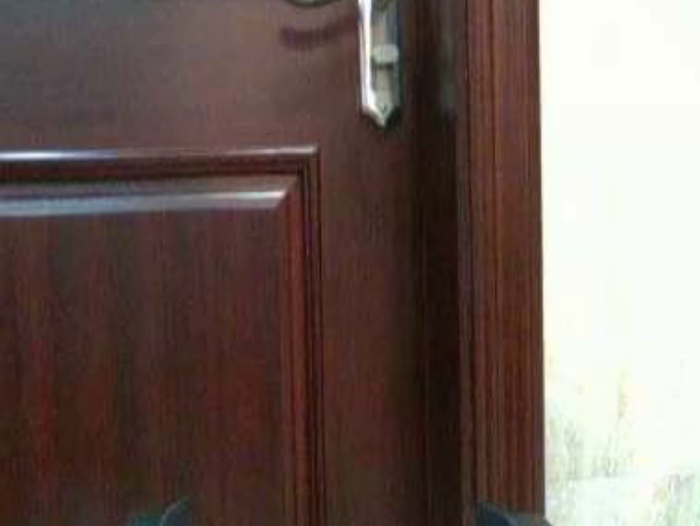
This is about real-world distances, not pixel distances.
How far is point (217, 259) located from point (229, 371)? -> 3.5 in
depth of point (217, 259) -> 24.3 in
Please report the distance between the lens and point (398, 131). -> 25.9 in
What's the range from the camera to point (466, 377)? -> 22.5 in
